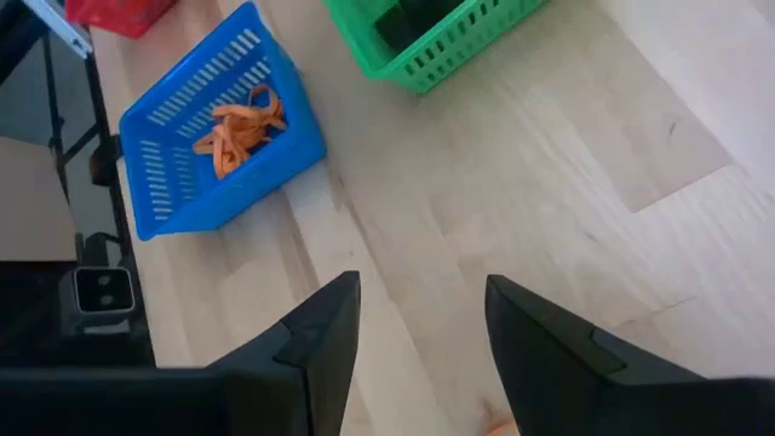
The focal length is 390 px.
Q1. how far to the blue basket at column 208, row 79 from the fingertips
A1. 27.7 centimetres

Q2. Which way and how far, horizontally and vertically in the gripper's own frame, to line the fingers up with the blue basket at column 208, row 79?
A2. left by 15.1 centimetres, up by 5.2 centimetres

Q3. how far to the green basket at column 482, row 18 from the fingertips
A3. 16.6 centimetres

